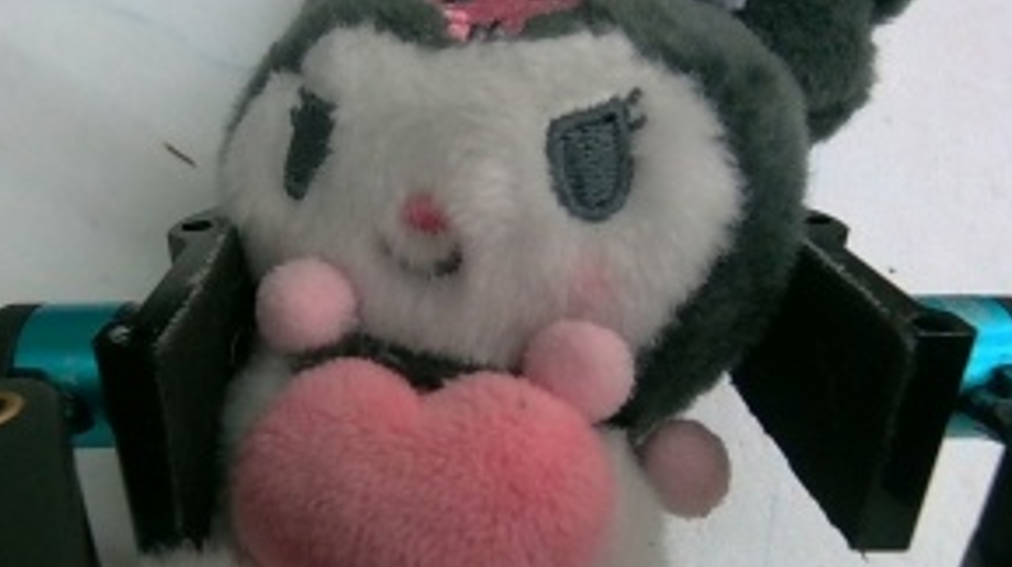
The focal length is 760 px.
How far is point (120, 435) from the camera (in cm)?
7.1
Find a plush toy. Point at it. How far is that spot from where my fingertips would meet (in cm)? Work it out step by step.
Where the fingertips would meet: at (496, 337), depth ≈ 11.2 cm
Plush toy: at (548, 92), depth ≈ 7.3 cm
Forward = object depth − fingertip depth = 7.3 − 11.2 = -3.9 cm
Right of the fingertips ≈ 0.2 cm
Down from the fingertips ≈ -2.6 cm
Total distance = √(forward² + right² + down²) = √((-3.9)² + 0.2² + (-2.6)²) = 4.7 cm
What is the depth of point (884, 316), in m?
0.08
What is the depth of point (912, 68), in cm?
19.6
